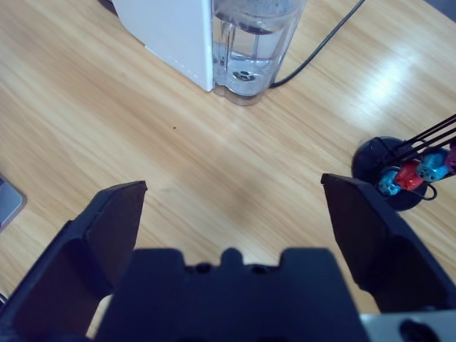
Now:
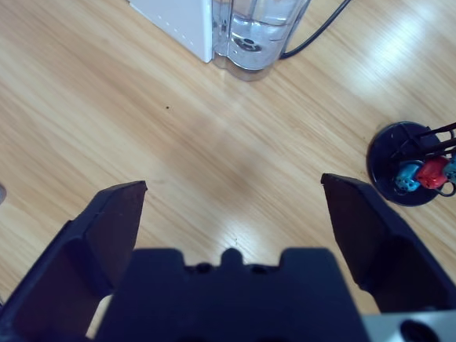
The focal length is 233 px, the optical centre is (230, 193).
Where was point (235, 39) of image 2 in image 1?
[233, 72]
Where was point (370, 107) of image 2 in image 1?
[351, 126]
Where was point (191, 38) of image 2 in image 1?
[195, 72]
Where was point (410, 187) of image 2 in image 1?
[391, 191]
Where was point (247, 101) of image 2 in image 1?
[243, 122]
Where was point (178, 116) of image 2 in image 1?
[184, 135]
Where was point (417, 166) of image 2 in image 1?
[396, 172]
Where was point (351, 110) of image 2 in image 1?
[334, 128]
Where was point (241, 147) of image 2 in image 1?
[239, 160]
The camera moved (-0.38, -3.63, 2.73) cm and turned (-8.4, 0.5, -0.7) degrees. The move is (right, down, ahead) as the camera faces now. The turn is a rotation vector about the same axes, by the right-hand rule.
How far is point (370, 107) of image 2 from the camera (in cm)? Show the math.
Match in image 1: (351, 126)
Lens distortion: small
Without the rotation = (351, 126) rotated by (8.4, -0.5, 0.7) degrees = (356, 89)
Parallax in y = 89 - 107 = -18 px
Pixels from centre = 89 - 193 = -104 px
Depth = (focal length * move down - pixels from centre * move ahead) / parallax = (233 * (-3.63) - (-104) * 2.73) / (-18) = (-845.79 - (-283.92)) / (-18) = -561.87 / (-18) = 31.2 cm
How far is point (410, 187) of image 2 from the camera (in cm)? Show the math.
Match in image 1: (391, 191)
Lens distortion: small
Without the rotation = (391, 191) rotated by (8.4, -0.5, 0.7) degrees = (390, 159)
Parallax in y = 159 - 187 = -28 px
Pixels from centre = 159 - 193 = -34 px
Depth = (focal length * move down - pixels from centre * move ahead) / parallax = (233 * (-3.63) - (-34) * 2.73) / (-28) = (-845.79 - (-92.82)) / (-28) = -752.97 / (-28) = 26.9 cm
